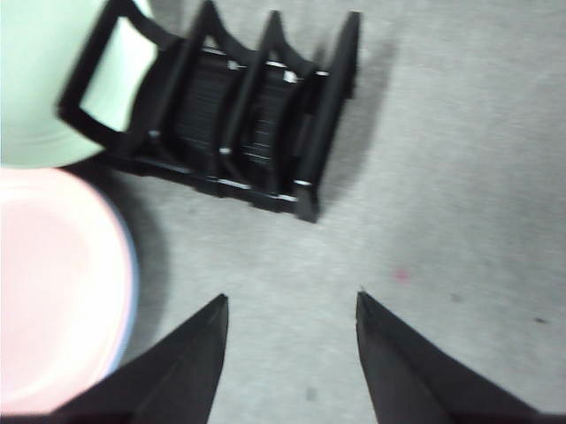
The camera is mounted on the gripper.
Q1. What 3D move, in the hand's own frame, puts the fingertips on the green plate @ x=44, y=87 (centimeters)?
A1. left by 18.6cm, then up by 4.9cm, then forward by 21.2cm

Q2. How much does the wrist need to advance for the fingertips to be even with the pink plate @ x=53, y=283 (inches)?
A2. 6.0in

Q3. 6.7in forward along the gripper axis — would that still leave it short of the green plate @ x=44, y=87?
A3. yep

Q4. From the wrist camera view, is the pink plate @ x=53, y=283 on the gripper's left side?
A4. yep

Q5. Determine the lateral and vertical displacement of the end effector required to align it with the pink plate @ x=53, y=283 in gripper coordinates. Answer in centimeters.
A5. left by 17.5cm, then down by 8.5cm

